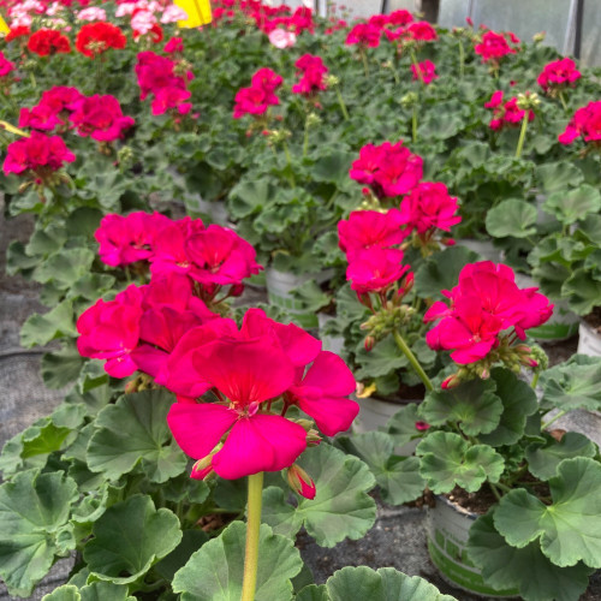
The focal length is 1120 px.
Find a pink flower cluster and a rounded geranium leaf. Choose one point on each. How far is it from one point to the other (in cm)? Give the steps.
Pink flower cluster: at (254, 393), depth ≈ 45.7 cm
Rounded geranium leaf: at (329, 499), depth ≈ 60.3 cm
Offset across the image ≈ 7.7 cm
Depth offset = 60.3 - 45.7 = 14.6 cm
Distance = √(offset across the image² + depth offset²) = √(7.7² + 14.6²) = 16.5 cm
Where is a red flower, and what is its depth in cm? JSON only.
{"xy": [387, 168], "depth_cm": 84.2}
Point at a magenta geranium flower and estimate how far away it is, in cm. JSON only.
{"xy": [241, 410], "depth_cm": 46.4}
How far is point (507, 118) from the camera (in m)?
1.195
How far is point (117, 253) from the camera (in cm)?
74.3
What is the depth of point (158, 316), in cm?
53.5
